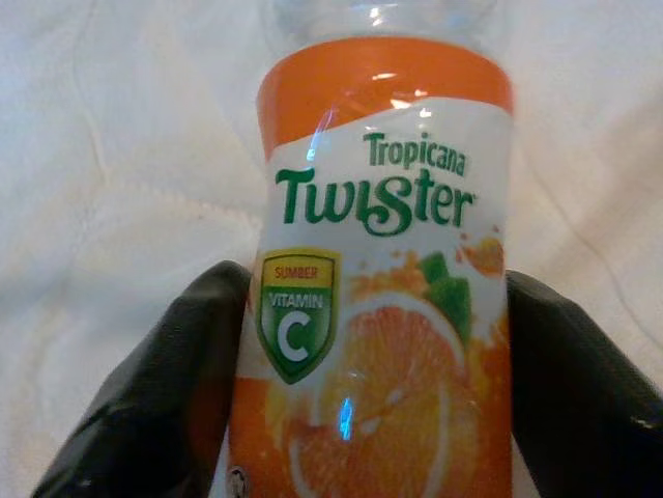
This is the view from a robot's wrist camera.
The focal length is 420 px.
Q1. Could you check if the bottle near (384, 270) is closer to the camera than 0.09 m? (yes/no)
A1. yes

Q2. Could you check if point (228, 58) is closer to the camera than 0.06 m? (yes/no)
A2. no

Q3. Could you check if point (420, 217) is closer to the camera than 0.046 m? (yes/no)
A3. no

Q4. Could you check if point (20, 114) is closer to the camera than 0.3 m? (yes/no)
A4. yes

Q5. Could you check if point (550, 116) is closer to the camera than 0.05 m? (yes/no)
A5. no

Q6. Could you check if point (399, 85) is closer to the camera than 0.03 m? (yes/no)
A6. no

